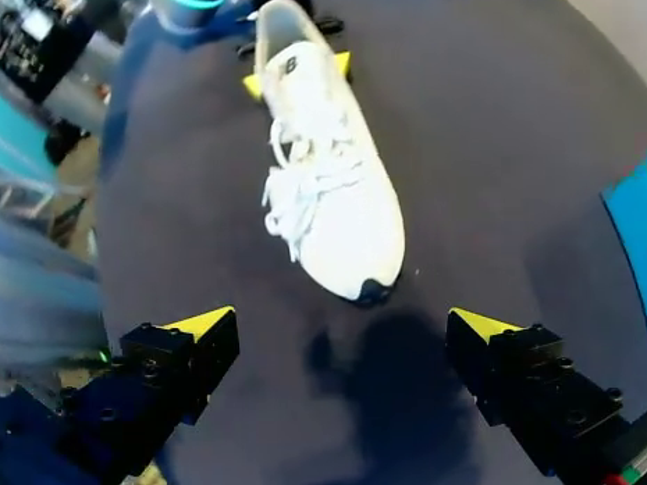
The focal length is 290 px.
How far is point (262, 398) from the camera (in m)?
0.234
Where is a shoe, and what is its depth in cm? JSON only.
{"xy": [330, 198], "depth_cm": 21.1}
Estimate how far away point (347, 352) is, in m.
0.241
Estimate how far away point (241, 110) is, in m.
0.347
